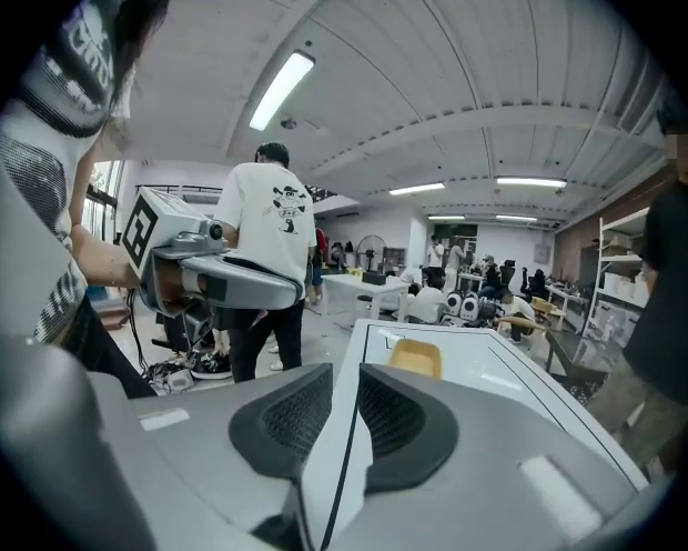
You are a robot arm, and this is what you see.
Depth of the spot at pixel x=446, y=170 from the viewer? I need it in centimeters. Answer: 287.3 cm
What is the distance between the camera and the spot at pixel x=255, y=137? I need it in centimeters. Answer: 216.5 cm
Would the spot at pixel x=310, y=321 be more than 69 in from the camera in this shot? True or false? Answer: True
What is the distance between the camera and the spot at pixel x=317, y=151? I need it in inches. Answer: 108.9 in
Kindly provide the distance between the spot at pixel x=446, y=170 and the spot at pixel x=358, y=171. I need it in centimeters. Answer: 193.8 cm
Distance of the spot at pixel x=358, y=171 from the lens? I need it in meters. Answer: 3.490 m
